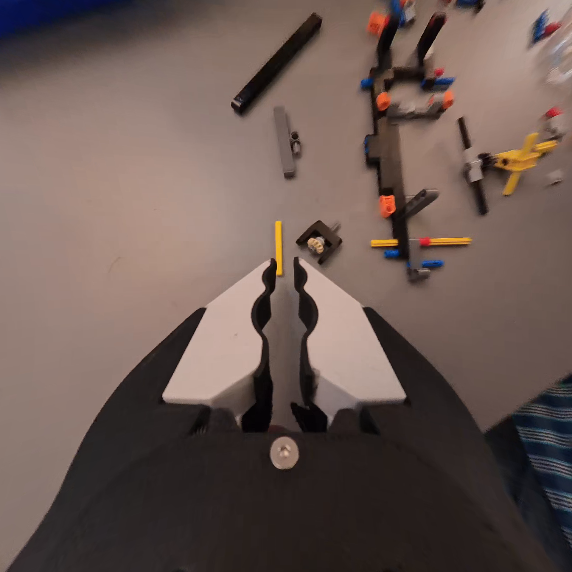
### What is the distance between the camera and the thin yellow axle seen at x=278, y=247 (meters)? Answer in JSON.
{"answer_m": 0.172}

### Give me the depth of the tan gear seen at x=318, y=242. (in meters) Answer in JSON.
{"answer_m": 0.168}

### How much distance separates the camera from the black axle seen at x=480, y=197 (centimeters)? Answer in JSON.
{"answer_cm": 17.7}

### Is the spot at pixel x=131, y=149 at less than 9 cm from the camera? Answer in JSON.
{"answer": false}

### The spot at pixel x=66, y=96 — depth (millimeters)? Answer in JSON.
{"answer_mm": 185}

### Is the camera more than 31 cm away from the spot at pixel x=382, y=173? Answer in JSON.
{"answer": false}

